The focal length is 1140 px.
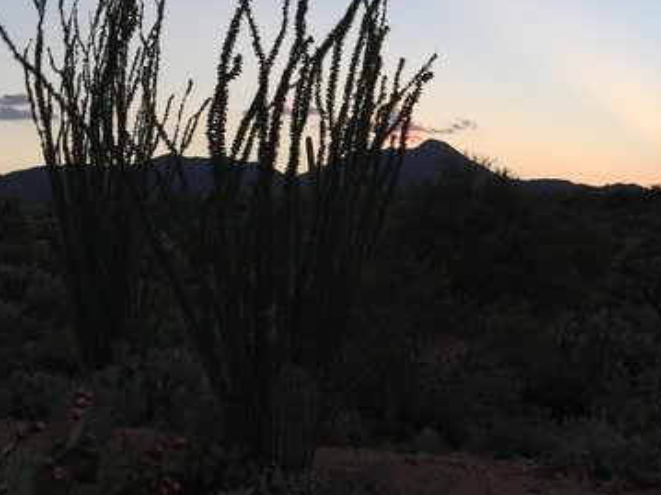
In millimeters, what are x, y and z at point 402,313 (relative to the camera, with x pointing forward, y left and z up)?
(12283, -774, -709)

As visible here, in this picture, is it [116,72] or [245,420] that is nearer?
[245,420]

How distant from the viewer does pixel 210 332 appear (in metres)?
7.63

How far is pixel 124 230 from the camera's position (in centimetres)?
1134

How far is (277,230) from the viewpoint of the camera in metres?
7.63

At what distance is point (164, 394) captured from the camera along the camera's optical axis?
9.58 m

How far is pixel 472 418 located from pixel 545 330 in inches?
122

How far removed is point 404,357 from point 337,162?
14.0 feet

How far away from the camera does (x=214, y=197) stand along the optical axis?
24.1 feet

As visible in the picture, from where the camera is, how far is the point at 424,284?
15.8 meters

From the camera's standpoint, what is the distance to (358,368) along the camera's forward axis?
8.80 meters

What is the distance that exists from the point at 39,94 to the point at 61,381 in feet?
8.97

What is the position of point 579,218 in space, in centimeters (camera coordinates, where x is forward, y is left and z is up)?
(2308, -509, 60)

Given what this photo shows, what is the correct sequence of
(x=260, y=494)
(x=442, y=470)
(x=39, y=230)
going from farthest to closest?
(x=39, y=230), (x=442, y=470), (x=260, y=494)

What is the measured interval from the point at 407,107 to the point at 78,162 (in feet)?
14.7

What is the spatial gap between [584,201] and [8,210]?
2462cm

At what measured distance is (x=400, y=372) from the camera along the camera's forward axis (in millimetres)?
11341

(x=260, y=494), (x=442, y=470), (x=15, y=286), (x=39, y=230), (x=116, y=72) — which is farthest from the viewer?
(x=39, y=230)

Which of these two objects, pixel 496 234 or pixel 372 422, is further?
pixel 496 234

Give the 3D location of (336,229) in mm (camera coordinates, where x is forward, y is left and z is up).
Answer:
(7569, -41, 122)

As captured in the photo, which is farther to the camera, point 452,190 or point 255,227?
point 452,190

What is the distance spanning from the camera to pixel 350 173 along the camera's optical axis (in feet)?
24.9

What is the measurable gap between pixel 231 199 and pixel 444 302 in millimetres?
8790
